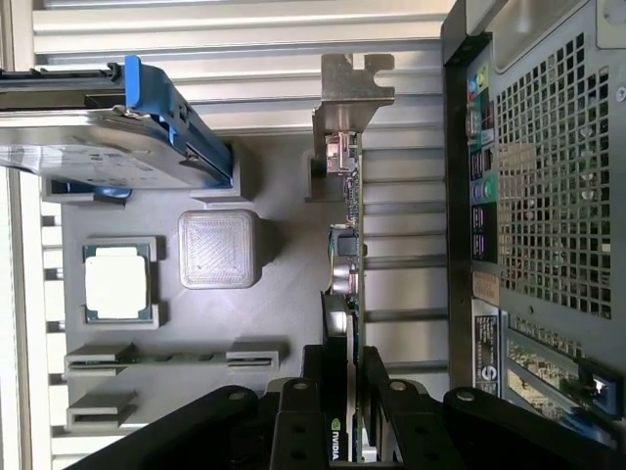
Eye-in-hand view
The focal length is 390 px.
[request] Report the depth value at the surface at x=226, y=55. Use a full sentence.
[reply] The range from the camera to the surface at x=226, y=55 is 28.5 centimeters.
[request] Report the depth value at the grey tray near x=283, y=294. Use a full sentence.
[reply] The range from the camera to the grey tray near x=283, y=294 is 28.1 centimeters.
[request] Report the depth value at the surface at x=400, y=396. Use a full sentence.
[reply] The range from the camera to the surface at x=400, y=396 is 11.1 centimeters.
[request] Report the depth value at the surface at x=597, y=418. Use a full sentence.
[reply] The range from the camera to the surface at x=597, y=418 is 14.6 centimeters.
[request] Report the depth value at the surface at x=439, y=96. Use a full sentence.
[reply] The range from the camera to the surface at x=439, y=96 is 28.3 centimeters.
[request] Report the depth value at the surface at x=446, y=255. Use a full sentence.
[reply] The range from the camera to the surface at x=446, y=255 is 28.5 centimeters.
